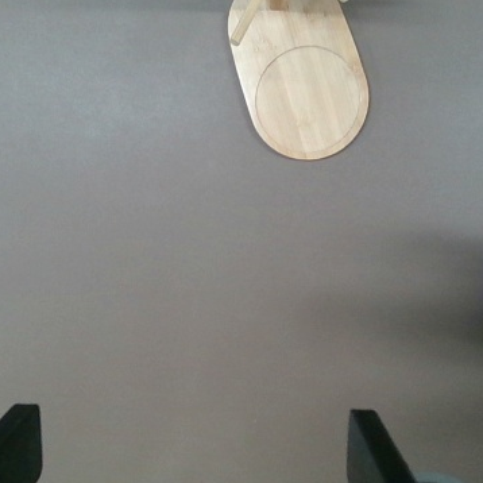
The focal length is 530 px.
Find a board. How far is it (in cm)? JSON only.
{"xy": [302, 82], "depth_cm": 59.6}
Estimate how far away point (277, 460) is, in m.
0.682
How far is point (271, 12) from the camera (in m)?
0.587
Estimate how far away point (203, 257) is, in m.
0.647
